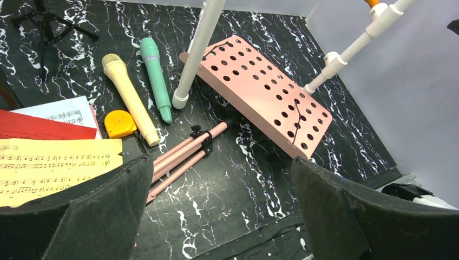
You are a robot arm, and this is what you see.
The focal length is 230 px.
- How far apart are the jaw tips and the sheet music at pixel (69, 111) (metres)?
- 0.434 metres
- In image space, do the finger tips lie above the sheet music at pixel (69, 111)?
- no
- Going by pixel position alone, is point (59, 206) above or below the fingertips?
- below
